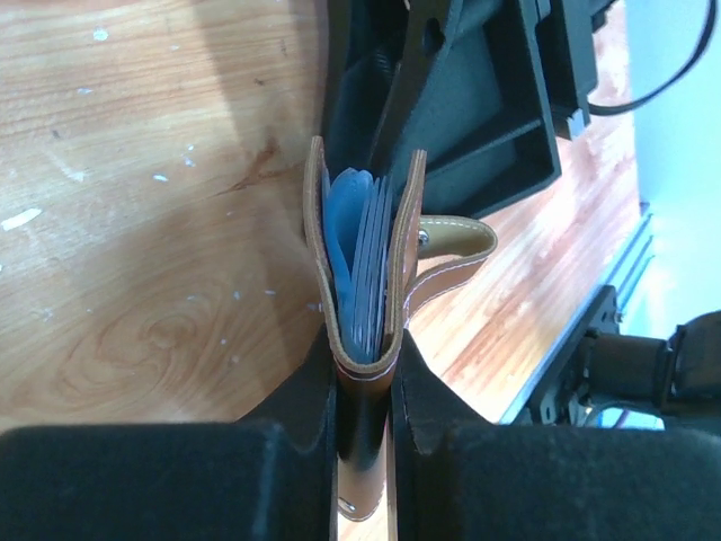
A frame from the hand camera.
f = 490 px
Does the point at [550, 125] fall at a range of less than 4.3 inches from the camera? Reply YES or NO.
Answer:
NO
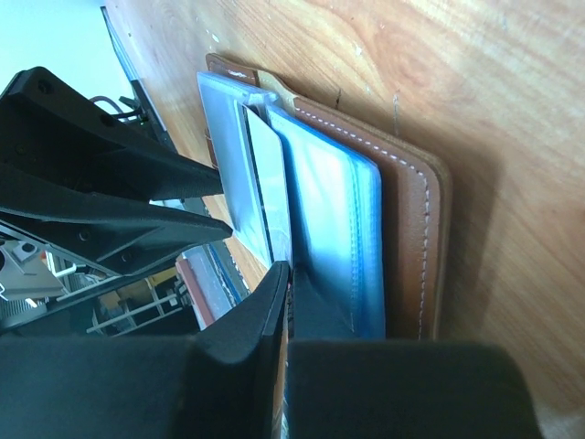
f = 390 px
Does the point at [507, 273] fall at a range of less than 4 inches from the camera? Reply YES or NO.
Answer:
YES
